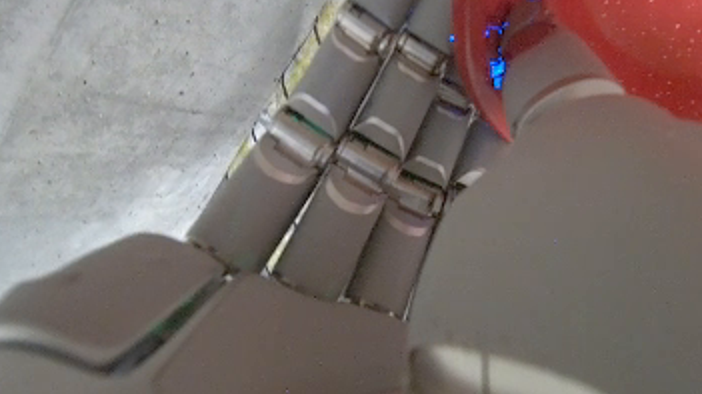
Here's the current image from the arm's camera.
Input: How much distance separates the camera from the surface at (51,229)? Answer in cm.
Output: ~72cm
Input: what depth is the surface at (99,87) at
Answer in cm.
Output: ~58cm
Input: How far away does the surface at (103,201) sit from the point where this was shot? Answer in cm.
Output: ~75cm
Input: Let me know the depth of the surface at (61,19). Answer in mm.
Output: ~480mm
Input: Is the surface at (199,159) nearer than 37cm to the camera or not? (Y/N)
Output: N
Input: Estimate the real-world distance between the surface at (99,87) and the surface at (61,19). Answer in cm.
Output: ~11cm
